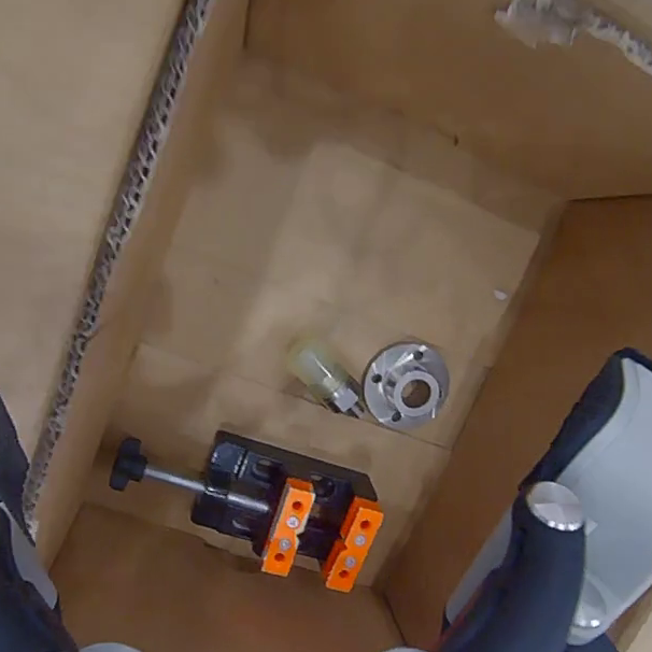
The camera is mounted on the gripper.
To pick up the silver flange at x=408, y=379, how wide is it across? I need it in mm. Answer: 55 millimetres
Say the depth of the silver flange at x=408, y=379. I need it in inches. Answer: 12.9 inches
